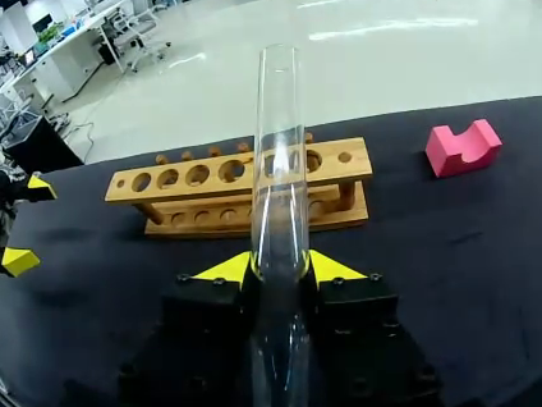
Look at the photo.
(1) How far does the spot at (380,19) lie from the point of view of this shot? I need it in metres.
Solution: 1.98 metres
(2) The spot at (260,292) or the spot at (308,78), farther from camera?
Solution: the spot at (308,78)
(3) What's the depth of the spot at (329,115) in this frame? I need it in metres.
Solution: 1.46 metres
(4) What's the camera depth reading for the spot at (412,0)? I need it in metres.
Solution: 2.12 metres
(5) Need depth of the spot at (143,305) from the camera. I need it in metres.
Solution: 0.25 metres
